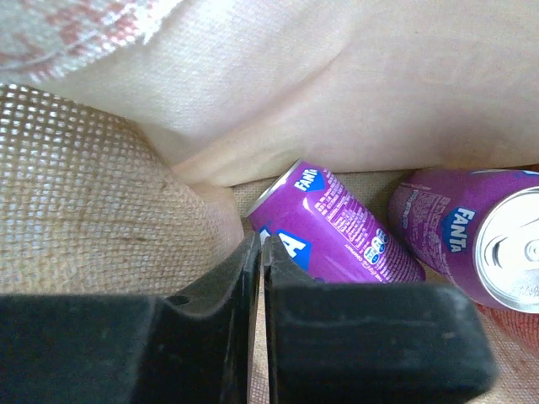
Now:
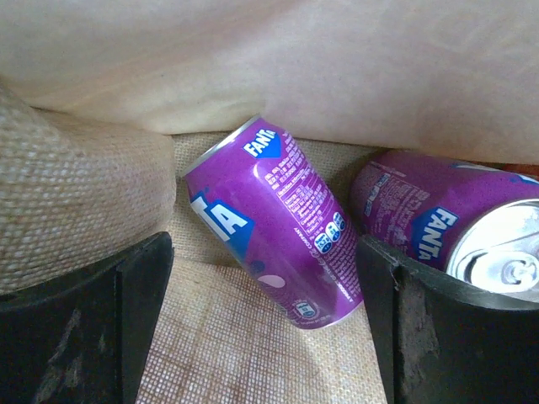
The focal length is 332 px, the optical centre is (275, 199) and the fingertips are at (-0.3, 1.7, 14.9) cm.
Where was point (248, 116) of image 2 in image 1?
[292, 161]
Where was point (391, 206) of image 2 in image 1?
[422, 215]
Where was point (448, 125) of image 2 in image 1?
[461, 141]
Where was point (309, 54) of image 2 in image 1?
[333, 106]
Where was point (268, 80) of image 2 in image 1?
[304, 130]
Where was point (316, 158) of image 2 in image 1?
[353, 187]
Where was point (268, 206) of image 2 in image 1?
[321, 229]
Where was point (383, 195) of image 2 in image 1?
[415, 208]
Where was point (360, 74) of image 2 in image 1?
[376, 114]
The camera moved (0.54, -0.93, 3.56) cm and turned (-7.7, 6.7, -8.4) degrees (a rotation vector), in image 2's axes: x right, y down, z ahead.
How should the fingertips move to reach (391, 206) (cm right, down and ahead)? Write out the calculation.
In image 1: (422, 215)
Lens distortion: small
Corrected for the turn = (422, 215) rotated by (7.7, -6.7, 8.4) degrees = (377, 188)
Shift in y = 188 − 206 = -18 px
Pixels from centre = 188 − 199 = -11 px
Depth = (focal length × move down − pixels from centre × move ahead) ÷ shift = (332 × (-0.93) − (-11) × 3.56) ÷ (-18) = (-308.76 − (-39.16)) ÷ (-18) = -269.6 ÷ (-18) = 15.0 cm
Right of the camera = (x − centre x) × depth ÷ focal length = (391 − 275) × 15.0 ÷ 332 = 5.2 cm
Down from the camera = (y − centre y) × depth ÷ focal length = (206 − 199) × 15.0 ÷ 332 = 0.3 cm
Offset = (right, down, depth) − fingertips = (5.2, 0.3, 15.0) − (-0.3, 1.7, 14.9) = (5.5, -1.4, 0.1) cm
Is that point where the fingertips would close? no
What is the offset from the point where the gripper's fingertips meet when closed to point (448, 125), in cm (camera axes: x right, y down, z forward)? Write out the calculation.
In image 1: (461, 141)
Lens distortion: small
Corrected for the turn = (461, 141) rotated by (7.7, -6.7, 8.4) degrees = (426, 123)
Shift in x = 426 − 448 = -22 px
Pixels from centre = 426 − 275 = 151 px
Depth = (focal length × move right − pixels from centre × move ahead) ÷ shift = (332 × 0.54 − 151 × 3.56) ÷ (-22) = (179.28 − 537.56) ÷ (-22) = -358.28 ÷ (-22) = 16.3 cm
Right of the camera = (x − centre x) × depth ÷ focal length = (448 − 275) × 16.3 ÷ 332 = 8.5 cm
Down from the camera = (y − centre y) × depth ÷ focal length = (125 − 199) × 16.3 ÷ 332 = -3.6 cm
Offset = (right, down, depth) − fingertips = (8.5, -3.6, 16.3) − (-0.3, 1.7, 14.9) = (8.8, -5.3, 1.4) cm
Is that point where the fingertips would close? no
